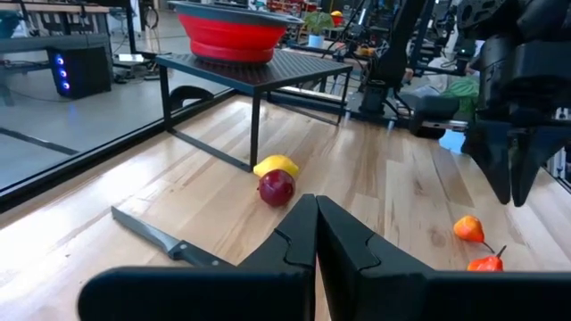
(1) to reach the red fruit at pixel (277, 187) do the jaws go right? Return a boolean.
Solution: False
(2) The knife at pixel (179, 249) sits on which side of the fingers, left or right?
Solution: left
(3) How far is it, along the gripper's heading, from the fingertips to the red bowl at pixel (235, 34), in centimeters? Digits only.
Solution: 36.5
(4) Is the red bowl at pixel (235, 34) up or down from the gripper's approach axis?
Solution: up
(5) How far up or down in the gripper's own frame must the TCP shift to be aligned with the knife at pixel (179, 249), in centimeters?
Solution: down by 12.4
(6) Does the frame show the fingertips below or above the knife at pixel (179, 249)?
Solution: Above
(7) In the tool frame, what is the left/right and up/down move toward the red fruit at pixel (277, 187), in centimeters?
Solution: left by 2.4, then down by 9.9
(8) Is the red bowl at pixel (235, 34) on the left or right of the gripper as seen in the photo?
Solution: left
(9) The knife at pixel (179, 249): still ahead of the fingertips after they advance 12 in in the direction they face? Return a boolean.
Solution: False
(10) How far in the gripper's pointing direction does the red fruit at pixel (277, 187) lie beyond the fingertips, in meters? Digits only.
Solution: 0.237
